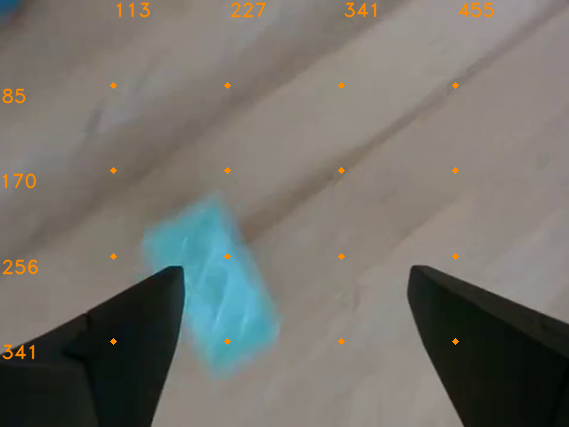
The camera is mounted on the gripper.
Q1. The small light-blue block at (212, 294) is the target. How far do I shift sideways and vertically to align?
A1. Left by 2.9 cm, down by 3.0 cm

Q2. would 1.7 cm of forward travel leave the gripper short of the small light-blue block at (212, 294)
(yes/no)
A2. Yes

